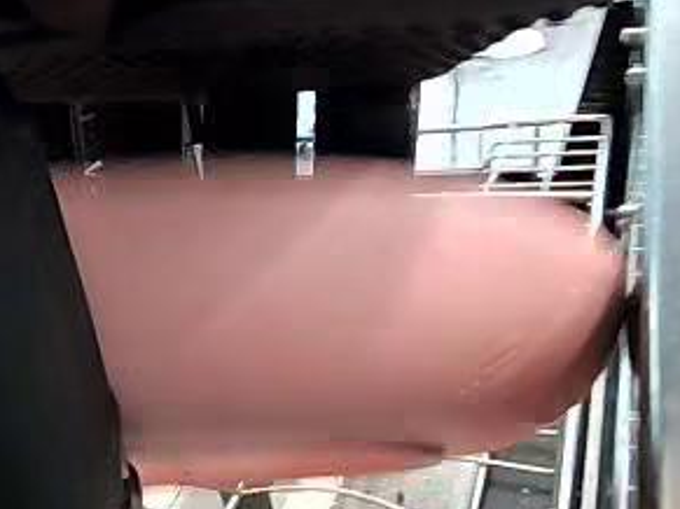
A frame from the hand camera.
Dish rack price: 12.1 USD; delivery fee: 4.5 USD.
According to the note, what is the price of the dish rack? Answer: 12.1 USD.
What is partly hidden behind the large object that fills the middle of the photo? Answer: A pale wire rack is partly hidden behind it.
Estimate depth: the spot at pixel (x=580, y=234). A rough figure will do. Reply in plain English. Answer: The distance between the lens and the spot at pixel (x=580, y=234) is 10 centimetres.
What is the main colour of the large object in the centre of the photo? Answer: Pink.
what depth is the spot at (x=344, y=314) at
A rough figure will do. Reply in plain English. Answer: The spot at (x=344, y=314) lies at roughly 8 centimetres from the camera.
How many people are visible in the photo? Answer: No people are visible in the photo.
